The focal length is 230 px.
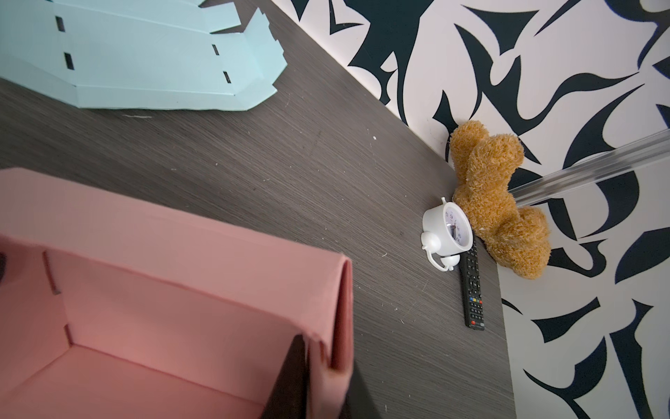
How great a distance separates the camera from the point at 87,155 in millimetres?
205

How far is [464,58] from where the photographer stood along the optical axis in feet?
1.52

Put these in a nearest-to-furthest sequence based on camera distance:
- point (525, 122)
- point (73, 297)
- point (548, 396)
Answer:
point (73, 297) → point (548, 396) → point (525, 122)

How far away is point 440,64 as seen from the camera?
0.48 m

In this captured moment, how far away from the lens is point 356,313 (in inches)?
11.32

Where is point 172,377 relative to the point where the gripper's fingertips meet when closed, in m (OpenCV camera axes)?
(-0.091, 0.043, 0.045)

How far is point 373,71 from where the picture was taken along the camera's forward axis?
509mm

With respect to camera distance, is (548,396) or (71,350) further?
(548,396)

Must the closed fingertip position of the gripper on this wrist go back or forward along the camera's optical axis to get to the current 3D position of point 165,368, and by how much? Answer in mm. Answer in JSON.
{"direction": "forward", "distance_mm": 45}

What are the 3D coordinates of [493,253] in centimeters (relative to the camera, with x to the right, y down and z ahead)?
(36.7, 8.4, 50.2)

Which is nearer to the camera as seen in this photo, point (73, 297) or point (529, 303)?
point (73, 297)

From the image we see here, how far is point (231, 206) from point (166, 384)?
0.15 metres

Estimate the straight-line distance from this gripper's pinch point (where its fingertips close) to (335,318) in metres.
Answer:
0.02

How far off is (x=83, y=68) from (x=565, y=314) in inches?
32.66

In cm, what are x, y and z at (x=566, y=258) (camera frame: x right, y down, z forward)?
(54.4, 9.7, 52.1)

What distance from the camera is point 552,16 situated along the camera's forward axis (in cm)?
39.7

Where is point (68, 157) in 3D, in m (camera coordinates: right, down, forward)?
(-0.214, -0.043, 0.198)

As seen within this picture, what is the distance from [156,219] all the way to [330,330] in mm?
76

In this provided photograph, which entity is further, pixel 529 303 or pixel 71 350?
pixel 529 303

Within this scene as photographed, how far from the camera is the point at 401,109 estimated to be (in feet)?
1.82

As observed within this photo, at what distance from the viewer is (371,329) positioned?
291 mm

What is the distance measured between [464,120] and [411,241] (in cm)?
34.6

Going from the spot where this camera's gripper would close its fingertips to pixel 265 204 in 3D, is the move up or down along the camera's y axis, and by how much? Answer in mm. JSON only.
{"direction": "up", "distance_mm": 58}

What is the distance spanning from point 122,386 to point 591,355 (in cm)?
68.3

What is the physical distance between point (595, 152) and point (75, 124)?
35.69 inches

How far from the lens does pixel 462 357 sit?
357 mm

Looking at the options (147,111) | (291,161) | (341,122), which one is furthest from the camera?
(341,122)
